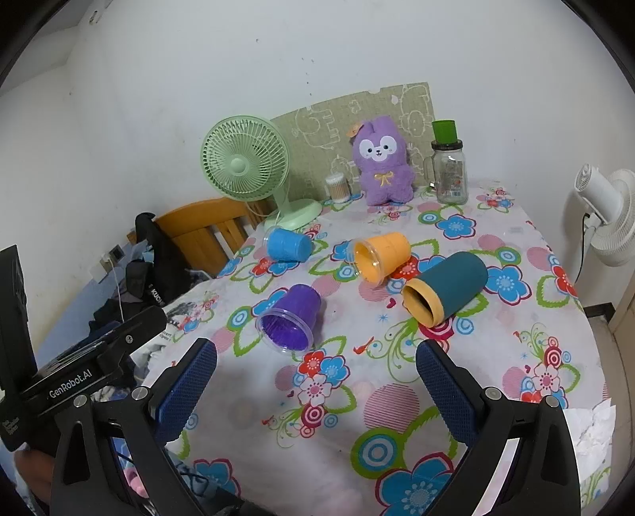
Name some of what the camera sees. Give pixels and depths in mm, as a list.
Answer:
- orange cup (381, 254): 330 mm
- blue cup (288, 243): 467 mm
- purple cup (290, 317): 278 mm

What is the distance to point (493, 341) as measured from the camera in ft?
0.728

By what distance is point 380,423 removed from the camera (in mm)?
207

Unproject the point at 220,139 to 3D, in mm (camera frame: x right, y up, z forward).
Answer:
(-213, 296, 459)

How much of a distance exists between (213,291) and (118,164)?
100.6cm

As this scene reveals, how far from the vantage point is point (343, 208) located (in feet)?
2.059

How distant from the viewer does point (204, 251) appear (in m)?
1.000

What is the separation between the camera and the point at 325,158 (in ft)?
2.111

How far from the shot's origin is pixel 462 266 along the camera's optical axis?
0.864 feet

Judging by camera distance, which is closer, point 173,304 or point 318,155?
point 318,155

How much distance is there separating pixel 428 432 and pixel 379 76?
694 millimetres

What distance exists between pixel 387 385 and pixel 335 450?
0.091m

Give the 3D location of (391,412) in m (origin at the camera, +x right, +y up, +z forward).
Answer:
(0.078, -0.144, 0.213)

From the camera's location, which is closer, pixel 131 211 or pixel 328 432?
pixel 328 432

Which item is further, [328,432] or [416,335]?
[416,335]

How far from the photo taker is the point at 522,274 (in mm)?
270

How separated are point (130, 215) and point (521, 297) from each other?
1577 mm

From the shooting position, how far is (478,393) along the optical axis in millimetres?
63
